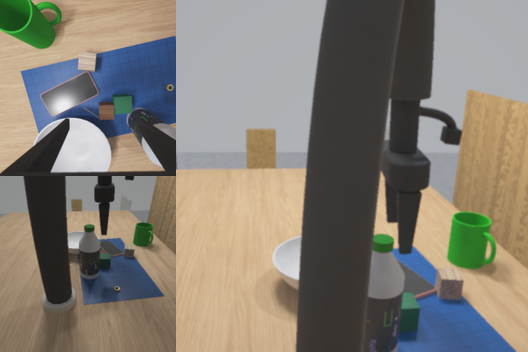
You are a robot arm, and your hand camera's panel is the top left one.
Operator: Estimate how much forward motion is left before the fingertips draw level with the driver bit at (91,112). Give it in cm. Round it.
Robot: 12
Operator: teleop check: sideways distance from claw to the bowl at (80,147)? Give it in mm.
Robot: 57 left
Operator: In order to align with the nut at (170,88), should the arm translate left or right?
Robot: right
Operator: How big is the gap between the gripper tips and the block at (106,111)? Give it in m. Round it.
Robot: 0.09
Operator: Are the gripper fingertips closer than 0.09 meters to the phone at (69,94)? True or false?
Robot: False
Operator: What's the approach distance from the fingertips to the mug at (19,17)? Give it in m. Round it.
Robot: 0.10
